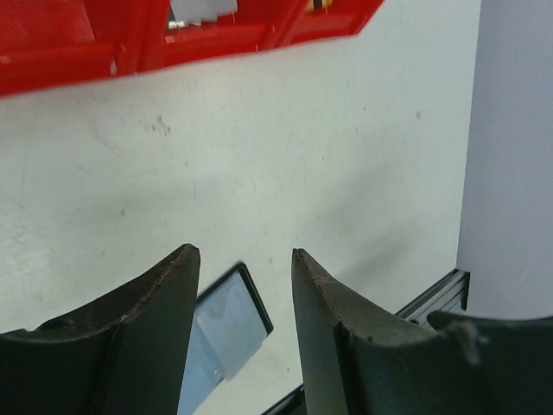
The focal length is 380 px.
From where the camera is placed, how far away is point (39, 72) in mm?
194

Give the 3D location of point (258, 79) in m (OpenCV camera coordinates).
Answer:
(-0.017, -0.118, 0.347)

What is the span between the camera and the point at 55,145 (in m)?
0.24

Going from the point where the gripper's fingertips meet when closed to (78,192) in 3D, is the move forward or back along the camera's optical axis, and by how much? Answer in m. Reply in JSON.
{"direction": "forward", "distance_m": 0.110}

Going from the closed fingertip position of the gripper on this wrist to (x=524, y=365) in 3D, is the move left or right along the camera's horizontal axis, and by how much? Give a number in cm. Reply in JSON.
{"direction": "right", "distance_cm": 3.4}

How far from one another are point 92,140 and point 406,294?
1.815ft

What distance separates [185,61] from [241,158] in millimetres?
112

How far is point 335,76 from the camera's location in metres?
0.42

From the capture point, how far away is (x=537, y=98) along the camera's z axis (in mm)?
630

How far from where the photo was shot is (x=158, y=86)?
284mm

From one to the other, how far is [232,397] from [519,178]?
60.8cm

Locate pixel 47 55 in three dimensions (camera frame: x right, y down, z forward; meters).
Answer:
(-0.120, -0.079, 0.188)

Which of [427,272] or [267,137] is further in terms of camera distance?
[427,272]

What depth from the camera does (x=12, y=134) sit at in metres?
0.23

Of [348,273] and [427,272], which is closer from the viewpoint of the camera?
[348,273]

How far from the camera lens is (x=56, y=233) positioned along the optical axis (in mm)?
254

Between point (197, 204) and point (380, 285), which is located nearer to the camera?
point (197, 204)

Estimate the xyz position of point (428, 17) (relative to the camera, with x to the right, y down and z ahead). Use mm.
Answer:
(206, -258, 520)

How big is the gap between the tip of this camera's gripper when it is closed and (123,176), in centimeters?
17.2

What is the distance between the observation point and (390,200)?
0.55 metres

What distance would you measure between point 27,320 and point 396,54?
1.598 ft

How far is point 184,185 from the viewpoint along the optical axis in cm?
31.7

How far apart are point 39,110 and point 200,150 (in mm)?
124

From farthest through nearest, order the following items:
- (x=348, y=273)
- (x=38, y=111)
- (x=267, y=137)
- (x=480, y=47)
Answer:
(x=480, y=47) > (x=348, y=273) > (x=267, y=137) > (x=38, y=111)

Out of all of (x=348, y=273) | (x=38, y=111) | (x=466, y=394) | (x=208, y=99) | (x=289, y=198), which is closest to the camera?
(x=466, y=394)

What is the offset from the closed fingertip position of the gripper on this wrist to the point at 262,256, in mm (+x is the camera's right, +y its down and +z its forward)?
(-2, 33, 247)

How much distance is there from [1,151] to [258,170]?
0.697 feet
